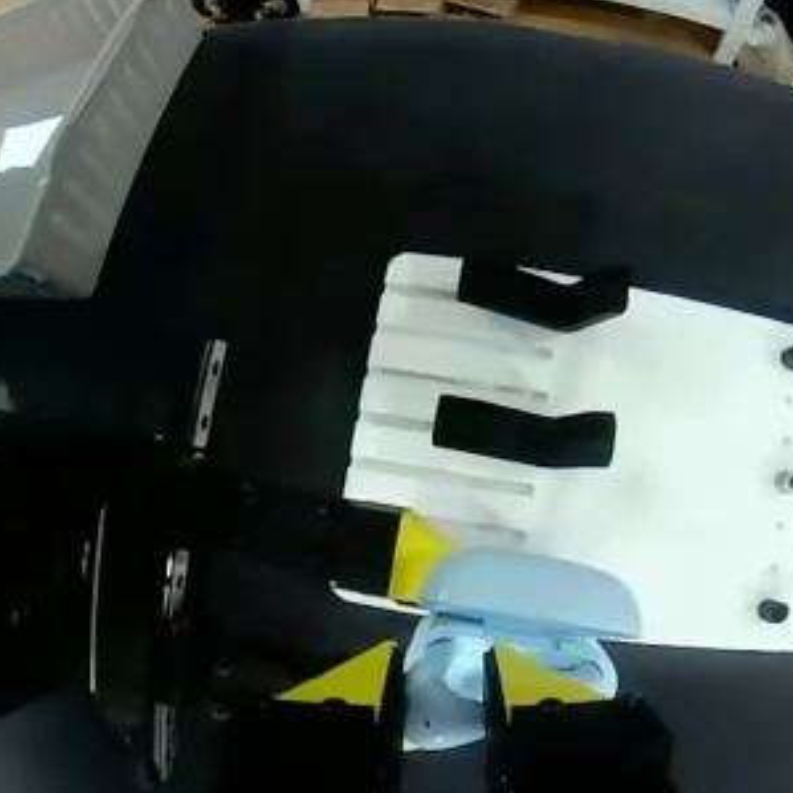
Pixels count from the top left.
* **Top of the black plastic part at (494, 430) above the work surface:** 4.2 centimeters
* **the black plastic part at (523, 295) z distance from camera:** 22.6 centimeters
